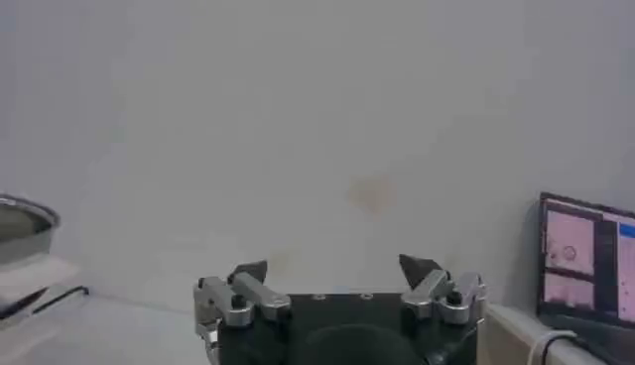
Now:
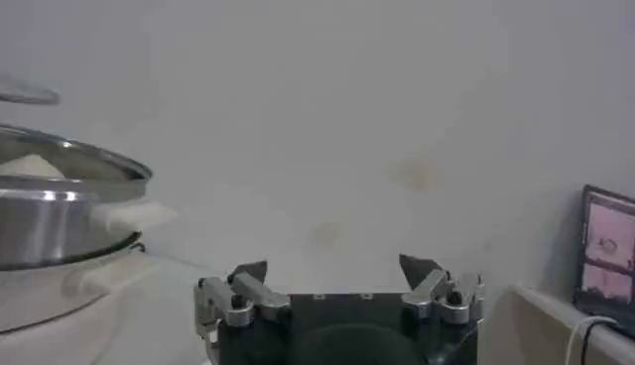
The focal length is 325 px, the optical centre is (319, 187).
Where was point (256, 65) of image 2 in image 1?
[194, 91]
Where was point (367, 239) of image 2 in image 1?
[323, 263]
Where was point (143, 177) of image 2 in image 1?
[50, 225]
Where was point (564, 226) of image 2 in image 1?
[524, 235]
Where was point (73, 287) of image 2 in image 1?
out of view
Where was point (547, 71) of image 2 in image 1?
[493, 80]
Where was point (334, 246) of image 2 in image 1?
[290, 273]
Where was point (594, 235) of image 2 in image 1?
[553, 243]
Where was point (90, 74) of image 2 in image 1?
[17, 109]
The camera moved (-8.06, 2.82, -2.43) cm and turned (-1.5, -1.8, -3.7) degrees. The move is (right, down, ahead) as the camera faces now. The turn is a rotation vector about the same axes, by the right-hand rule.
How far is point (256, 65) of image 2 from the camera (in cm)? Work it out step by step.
Match in image 1: (194, 91)
Lens distortion: small
Corrected for the turn = (194, 91) rotated by (1.5, 1.8, 3.7) degrees = (211, 75)
Parallax in x = 211 - 256 = -45 px
Pixels from centre = 211 - 319 = -108 px
Depth = (focal length · move right - pixels from centre · move ahead) / parallax = (325 · (-8.06) - (-108) · (-2.43)) / (-45) = (-2619.5 - 262.44) / (-45) = -2881.94 / (-45) = 64.0 cm
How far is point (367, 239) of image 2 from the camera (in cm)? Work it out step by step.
Match in image 1: (323, 263)
Lens distortion: small
Corrected for the turn = (323, 263) rotated by (1.5, 1.8, 3.7) degrees = (329, 255)
Parallax in x = 329 - 367 = -38 px
Pixels from centre = 329 - 319 = 10 px
Depth = (focal length · move right - pixels from centre · move ahead) / parallax = (325 · (-8.06) - 10 · (-2.43)) / (-38) = (-2619.5 - (-24.3)) / (-38) = -2595.2 / (-38) = 68.3 cm
